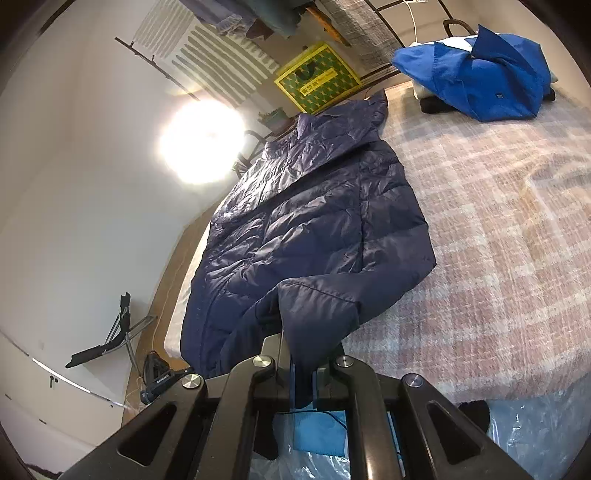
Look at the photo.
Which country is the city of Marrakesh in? Marrakesh is in Morocco.
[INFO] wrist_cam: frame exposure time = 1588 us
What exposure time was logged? 1588 us
I'm trying to tell which is farther from the camera, point column 299, row 65 or the navy quilted puffer jacket near column 314, row 222. Point column 299, row 65 is more distant.
Please determine how far apart point column 420, row 345 and the navy quilted puffer jacket near column 314, row 222 are. Around 7.9 in, point to point.
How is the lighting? Bright, with a glaring lamp at left
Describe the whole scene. A dark navy quilted garment lies on a bed with a plaid cover, with the black gripper in front of it. A bright blue fabric item sits farther back on the bed, near a yellow and green box. A glowing lamp lights the pale wall on the left.
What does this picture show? A gripper reaches toward a dark quilted garment laid on a bed in a bedroom.
Is it point column 472, row 322 or point column 478, row 148 that's farther from the camera? Point column 478, row 148 lies farther out.
